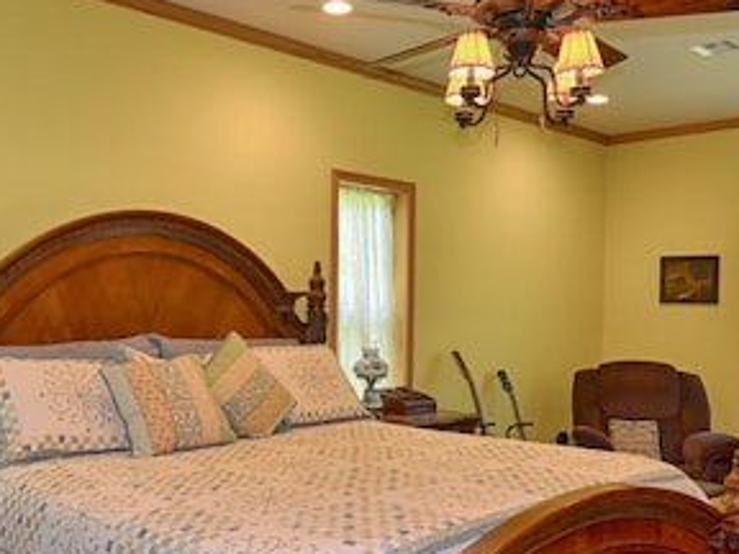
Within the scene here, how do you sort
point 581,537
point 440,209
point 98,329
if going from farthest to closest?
point 440,209 > point 98,329 > point 581,537

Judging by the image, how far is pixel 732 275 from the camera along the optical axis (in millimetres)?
6311

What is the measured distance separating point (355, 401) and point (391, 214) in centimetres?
162

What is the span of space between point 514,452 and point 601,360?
3.93 metres

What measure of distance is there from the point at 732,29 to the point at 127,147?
9.64ft

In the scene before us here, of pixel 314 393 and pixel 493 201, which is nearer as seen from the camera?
pixel 314 393

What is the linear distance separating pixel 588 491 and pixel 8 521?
1668 millimetres

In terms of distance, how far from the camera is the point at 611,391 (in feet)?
19.2

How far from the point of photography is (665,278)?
6.64m

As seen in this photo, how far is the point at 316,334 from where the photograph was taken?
4.54m

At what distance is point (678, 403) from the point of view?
5811mm

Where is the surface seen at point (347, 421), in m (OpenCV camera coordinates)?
(-0.10, 0.64, 3.88)

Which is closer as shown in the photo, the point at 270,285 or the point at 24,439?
the point at 24,439

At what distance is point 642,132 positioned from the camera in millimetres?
6707

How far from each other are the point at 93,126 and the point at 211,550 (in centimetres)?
235

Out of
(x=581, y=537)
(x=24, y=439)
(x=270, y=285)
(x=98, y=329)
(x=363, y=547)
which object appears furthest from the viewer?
(x=270, y=285)

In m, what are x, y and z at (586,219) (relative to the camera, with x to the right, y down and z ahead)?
(1.62, -0.43, 6.75)

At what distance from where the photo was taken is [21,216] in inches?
138

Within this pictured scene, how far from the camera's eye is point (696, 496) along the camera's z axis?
2895 mm

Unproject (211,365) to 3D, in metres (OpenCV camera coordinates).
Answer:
(-0.63, 0.35, 3.47)

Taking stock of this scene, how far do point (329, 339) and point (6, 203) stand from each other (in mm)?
1899

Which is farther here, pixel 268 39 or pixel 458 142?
pixel 458 142

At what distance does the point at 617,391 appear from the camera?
5.85m
